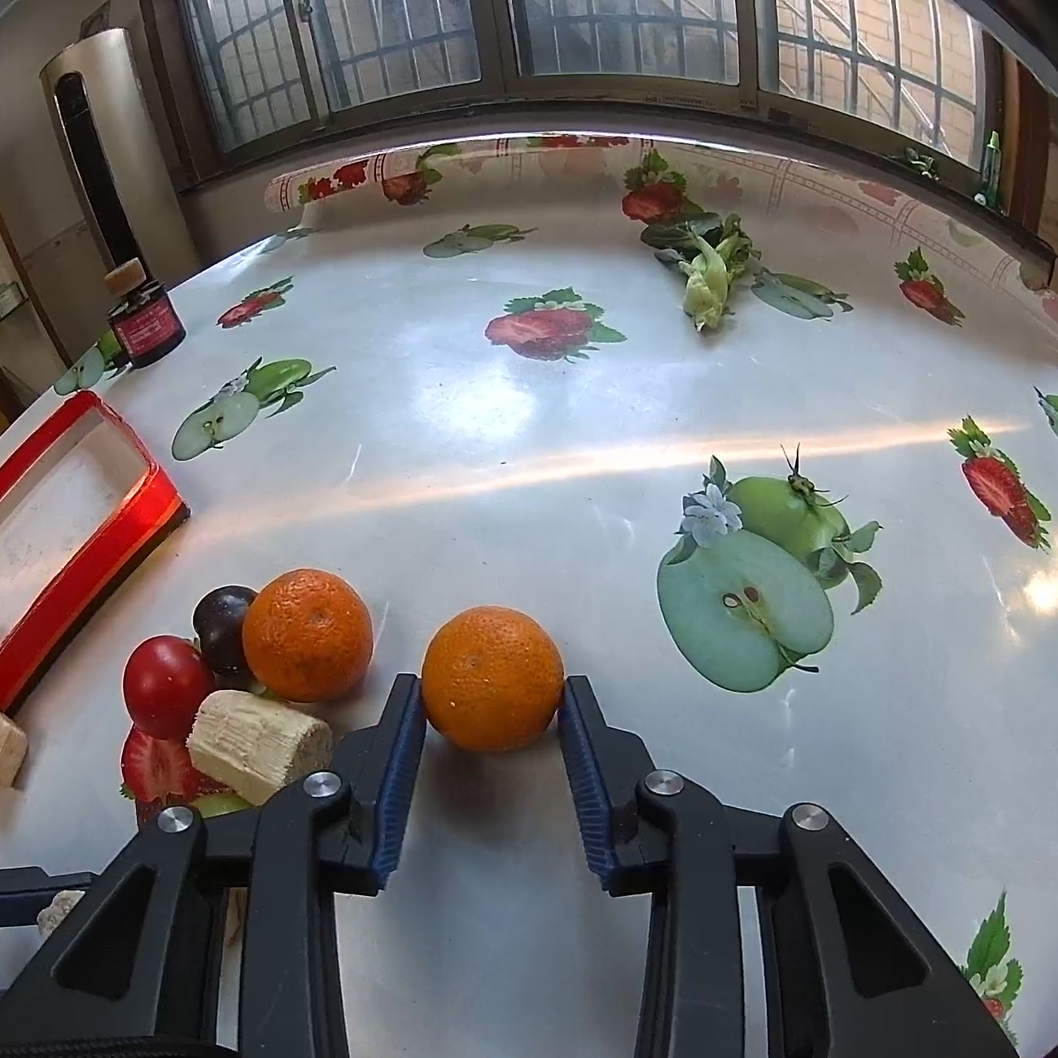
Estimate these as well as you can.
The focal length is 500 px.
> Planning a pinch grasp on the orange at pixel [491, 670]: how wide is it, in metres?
I'd put it at 0.033 m.
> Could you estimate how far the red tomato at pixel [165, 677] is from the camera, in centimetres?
11.9 cm, roughly.
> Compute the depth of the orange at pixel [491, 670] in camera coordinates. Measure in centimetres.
That's 10.8 cm.
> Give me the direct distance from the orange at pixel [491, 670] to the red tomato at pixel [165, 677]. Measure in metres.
It's about 0.094 m.
